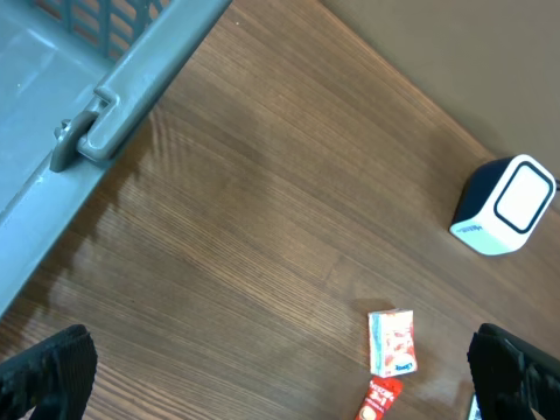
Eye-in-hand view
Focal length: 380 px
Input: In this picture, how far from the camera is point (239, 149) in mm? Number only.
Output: 434
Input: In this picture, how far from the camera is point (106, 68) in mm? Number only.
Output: 386
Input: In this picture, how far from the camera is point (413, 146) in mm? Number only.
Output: 529
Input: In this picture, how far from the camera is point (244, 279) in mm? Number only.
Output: 414
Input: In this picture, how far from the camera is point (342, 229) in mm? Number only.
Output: 468
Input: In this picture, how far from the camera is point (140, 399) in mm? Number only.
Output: 360
